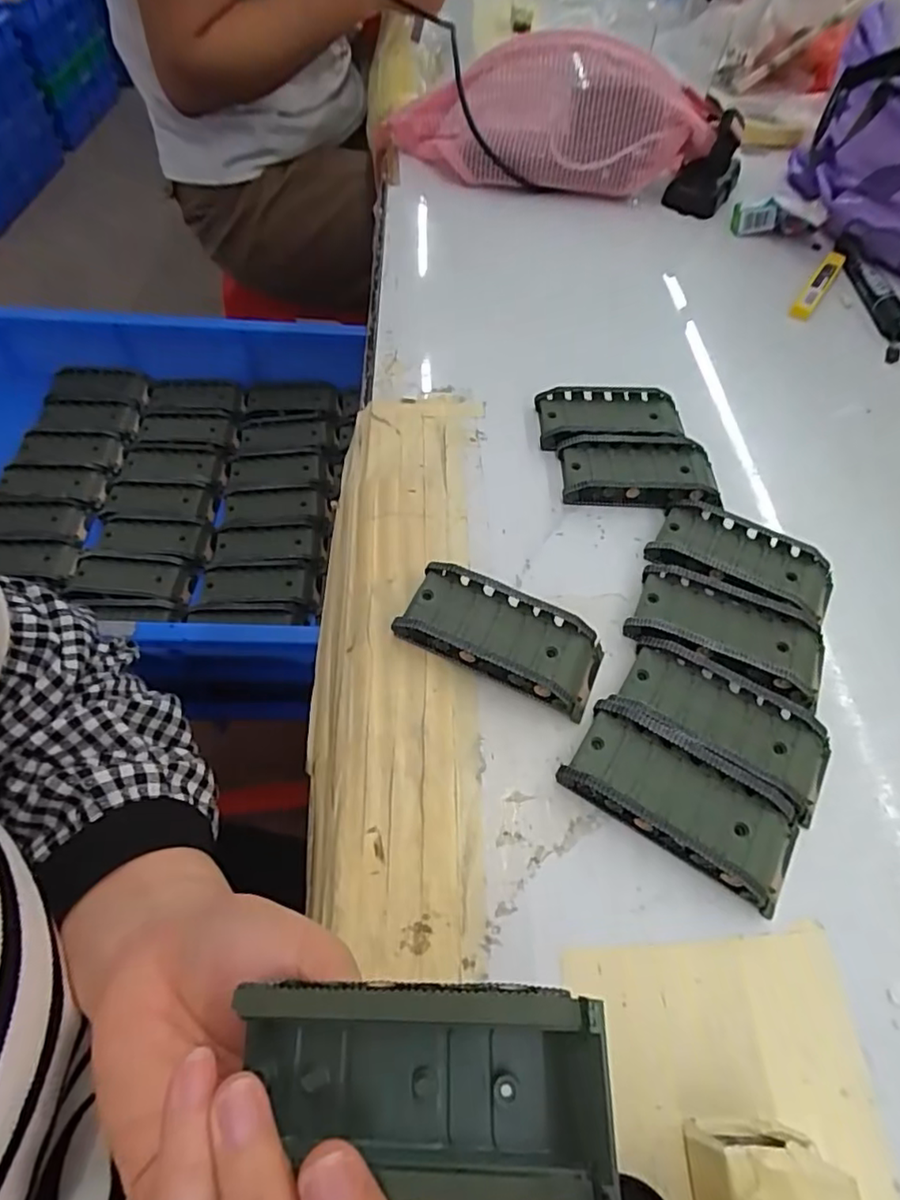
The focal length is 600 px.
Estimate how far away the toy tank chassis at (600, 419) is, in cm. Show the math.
Opposite edges: (538, 421), (676, 406)
True span ≈ 9.0 cm
Apparent span = √((676 - 538)² + (421 - 406)²) = 139 px
Depth = focal length · true span / apparent span = 600 · 9.0 / 139 = 38.8 cm
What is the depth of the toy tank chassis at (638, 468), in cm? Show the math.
Opposite edges: (561, 472), (713, 472)
True span ≈ 9.2 cm
Apparent span = 713 - 561 = 152 px
Depth = focal length · true span / apparent span = 600 · 9.2 / 152 = 36.3 cm
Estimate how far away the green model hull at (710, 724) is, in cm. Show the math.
Opposite edges: (631, 666), (822, 781)
True span ≈ 10.3 cm
Apparent span = √((822 - 631)² + (781 - 666)²) = 223 px
Depth = focal length · true span / apparent span = 600 · 10.3 / 223 = 27.7 cm
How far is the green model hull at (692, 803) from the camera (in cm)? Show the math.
Opposite edges: (582, 740), (787, 872)
True span ≈ 10.5 cm
Apparent span = √((787 - 582)² + (872 - 740)²) = 244 px
Depth = focal length · true span / apparent span = 600 · 10.5 / 244 = 25.8 cm
